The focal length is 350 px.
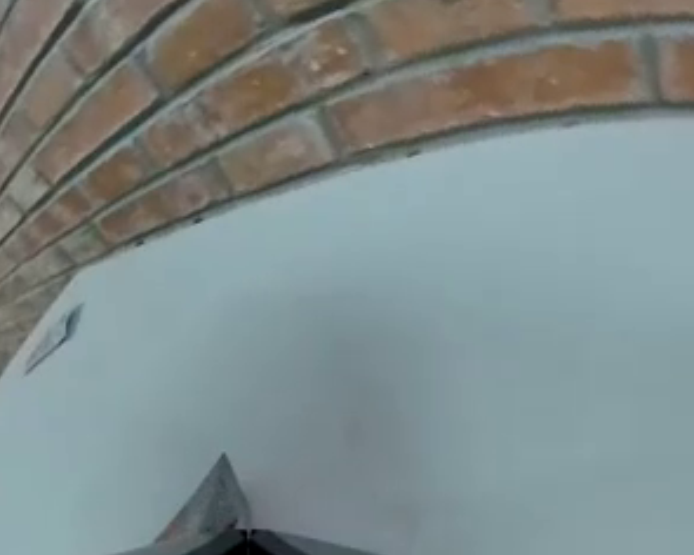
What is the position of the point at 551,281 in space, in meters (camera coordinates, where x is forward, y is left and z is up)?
(0.178, -0.103, 0.002)

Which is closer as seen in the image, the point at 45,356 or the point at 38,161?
the point at 45,356

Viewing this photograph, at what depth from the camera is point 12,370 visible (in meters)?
0.335

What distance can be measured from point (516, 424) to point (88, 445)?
0.261m

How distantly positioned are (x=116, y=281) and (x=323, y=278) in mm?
301

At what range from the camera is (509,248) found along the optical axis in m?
0.202

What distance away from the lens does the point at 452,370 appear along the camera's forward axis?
0.524 feet

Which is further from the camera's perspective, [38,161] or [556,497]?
[38,161]

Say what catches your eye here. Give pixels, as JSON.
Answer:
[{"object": "packet", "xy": [203, 499]}]

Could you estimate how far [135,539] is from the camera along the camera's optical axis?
0.124 meters

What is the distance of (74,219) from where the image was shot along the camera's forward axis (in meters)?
0.422

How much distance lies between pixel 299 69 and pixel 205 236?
0.183m

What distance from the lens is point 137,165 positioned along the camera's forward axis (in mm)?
350

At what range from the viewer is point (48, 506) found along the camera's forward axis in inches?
5.88

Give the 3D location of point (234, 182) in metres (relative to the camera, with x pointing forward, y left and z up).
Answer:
(0.351, 0.110, 0.100)

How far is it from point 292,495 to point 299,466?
0.013 m

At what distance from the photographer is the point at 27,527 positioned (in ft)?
0.453

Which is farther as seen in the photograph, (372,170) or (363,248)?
(372,170)
